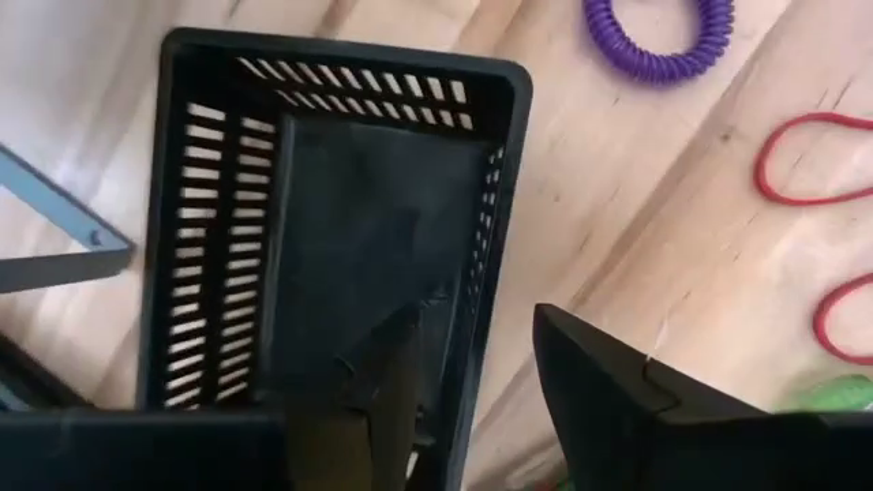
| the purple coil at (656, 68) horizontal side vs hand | right |
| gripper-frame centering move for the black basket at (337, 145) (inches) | left 2.0, then up 1.3 |
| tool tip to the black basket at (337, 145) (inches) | 4.1 |
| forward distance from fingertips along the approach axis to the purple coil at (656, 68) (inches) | 2.6 |
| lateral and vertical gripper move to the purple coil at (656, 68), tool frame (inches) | right 2.5, then up 2.5 |
